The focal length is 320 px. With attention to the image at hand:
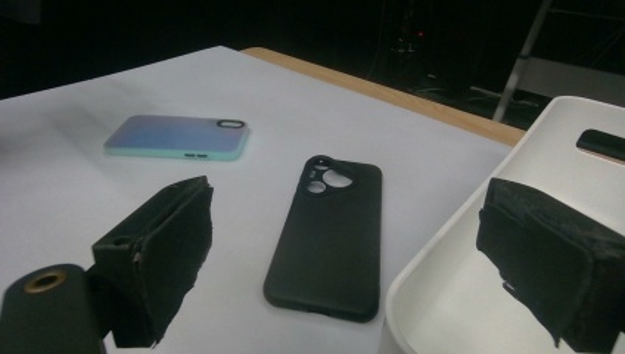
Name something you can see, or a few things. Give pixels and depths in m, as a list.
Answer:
- black case (329, 238): 0.247 m

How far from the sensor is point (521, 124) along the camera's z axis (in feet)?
5.57

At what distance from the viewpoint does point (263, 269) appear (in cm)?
23.4

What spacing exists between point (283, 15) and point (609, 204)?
4.897ft

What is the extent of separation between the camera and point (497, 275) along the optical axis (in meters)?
0.23

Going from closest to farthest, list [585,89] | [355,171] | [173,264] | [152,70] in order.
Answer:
[173,264]
[355,171]
[152,70]
[585,89]

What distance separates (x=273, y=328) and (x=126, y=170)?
229mm

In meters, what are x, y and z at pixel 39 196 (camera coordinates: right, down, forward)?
(-0.248, 0.019, 0.289)

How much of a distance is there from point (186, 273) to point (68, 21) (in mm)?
1154

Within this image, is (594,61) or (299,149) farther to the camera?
(594,61)

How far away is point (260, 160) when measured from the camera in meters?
0.34

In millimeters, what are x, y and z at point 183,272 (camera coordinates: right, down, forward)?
(-31, 23, 78)

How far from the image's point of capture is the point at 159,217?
7.0 cm

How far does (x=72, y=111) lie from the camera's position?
1.372ft

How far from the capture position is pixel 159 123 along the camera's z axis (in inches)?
14.93

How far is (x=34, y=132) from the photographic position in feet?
1.23

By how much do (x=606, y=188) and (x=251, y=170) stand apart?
1.041ft

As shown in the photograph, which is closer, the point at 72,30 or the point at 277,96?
the point at 277,96
